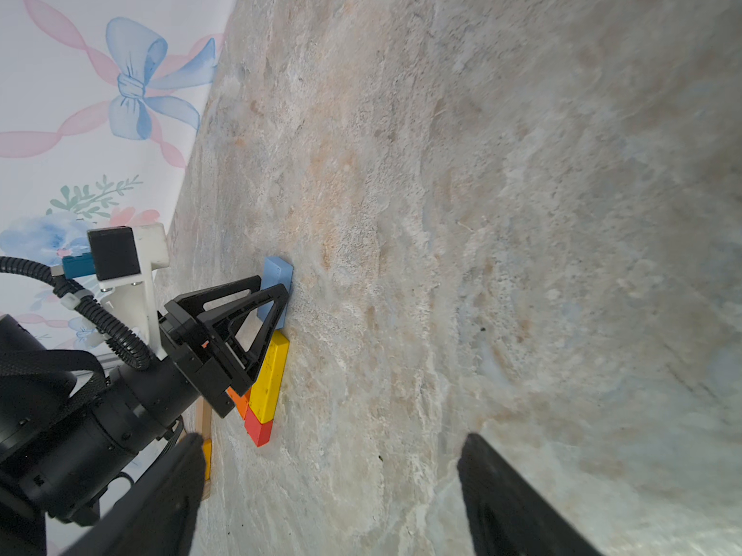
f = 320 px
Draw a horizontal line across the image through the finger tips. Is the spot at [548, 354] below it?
no
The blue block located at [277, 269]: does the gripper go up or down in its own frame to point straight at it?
down
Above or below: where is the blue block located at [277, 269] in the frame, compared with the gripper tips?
above
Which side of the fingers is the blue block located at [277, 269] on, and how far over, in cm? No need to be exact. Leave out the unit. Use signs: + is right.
-6
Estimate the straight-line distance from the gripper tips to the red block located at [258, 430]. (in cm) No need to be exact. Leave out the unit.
28
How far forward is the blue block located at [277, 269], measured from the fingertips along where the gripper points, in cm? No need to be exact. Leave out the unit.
21
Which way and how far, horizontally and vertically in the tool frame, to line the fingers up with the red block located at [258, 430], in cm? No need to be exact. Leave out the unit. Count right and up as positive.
[-8, -21]
